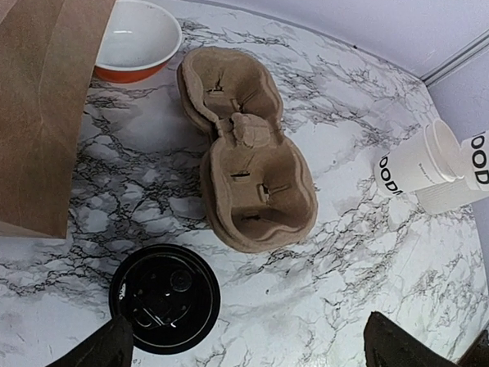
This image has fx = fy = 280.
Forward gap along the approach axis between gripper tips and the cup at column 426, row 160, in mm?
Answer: 230
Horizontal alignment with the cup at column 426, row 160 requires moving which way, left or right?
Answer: right
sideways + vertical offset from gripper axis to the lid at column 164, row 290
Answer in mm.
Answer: 68 left, 77 down
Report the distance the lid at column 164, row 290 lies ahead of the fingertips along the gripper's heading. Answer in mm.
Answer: 96
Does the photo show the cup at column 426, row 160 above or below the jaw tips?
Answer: above
